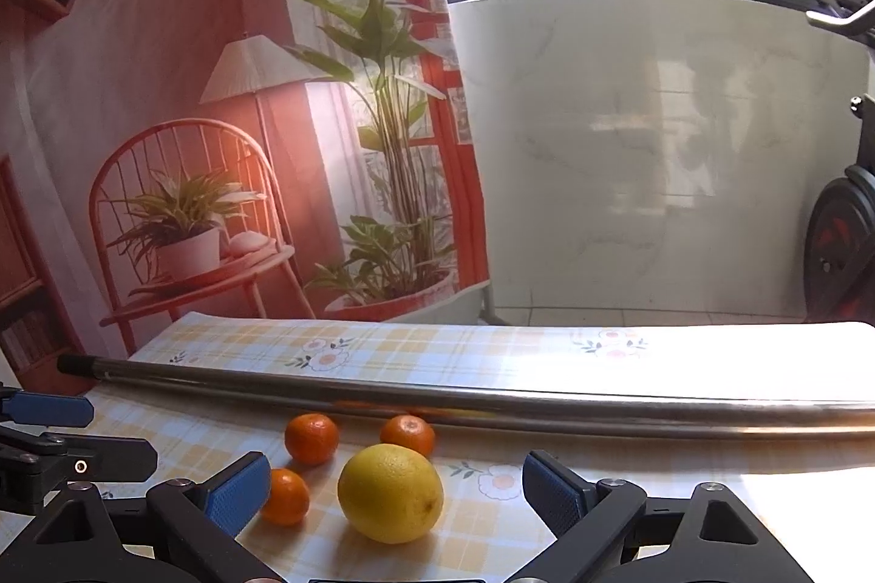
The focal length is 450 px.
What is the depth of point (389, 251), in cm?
105.7
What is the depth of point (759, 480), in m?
0.204
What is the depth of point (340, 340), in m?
0.469
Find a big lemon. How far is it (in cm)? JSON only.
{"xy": [391, 492], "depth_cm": 22.1}
